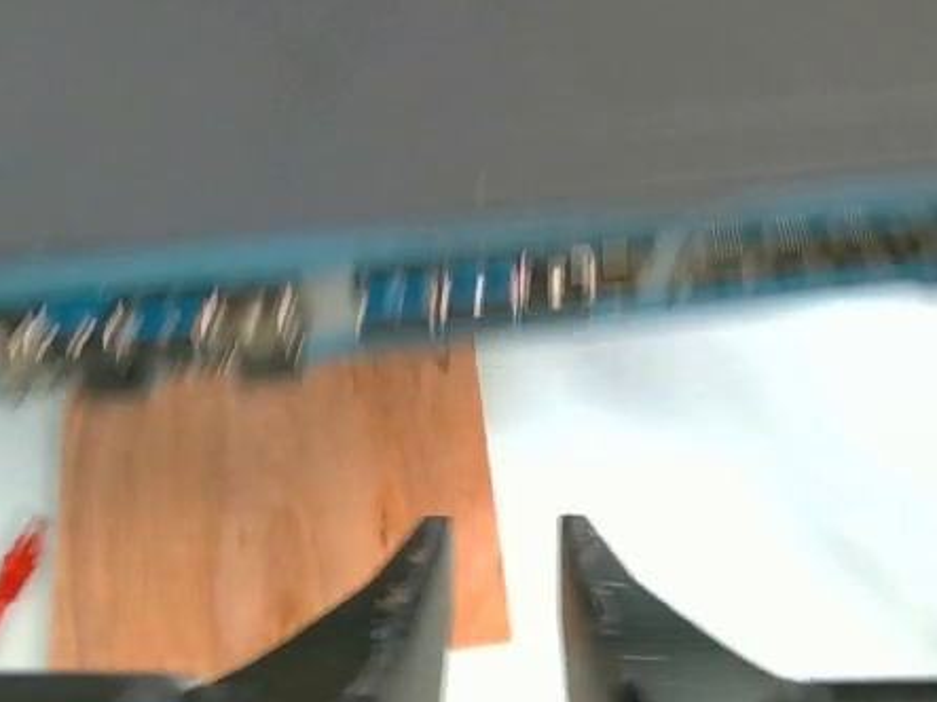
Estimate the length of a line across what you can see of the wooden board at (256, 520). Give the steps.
Real size ≈ 21.8 cm
Edge pixels: (58, 544), (491, 493)
Size in pixels = sqrt((491 - 58)^2 + (544 - 493)^2) = 436 px
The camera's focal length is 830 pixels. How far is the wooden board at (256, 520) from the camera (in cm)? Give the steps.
Distance = focal length * real size / size in pixels = 830 * 21.8 / 436 = 41.5 cm
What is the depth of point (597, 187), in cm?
14.5
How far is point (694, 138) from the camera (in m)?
0.149
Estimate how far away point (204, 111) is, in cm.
14.4
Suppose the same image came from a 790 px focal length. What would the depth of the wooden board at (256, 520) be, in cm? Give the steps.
Distance = focal length * real size / size in pixels = 790 * 21.8 / 436 = 39.5 cm
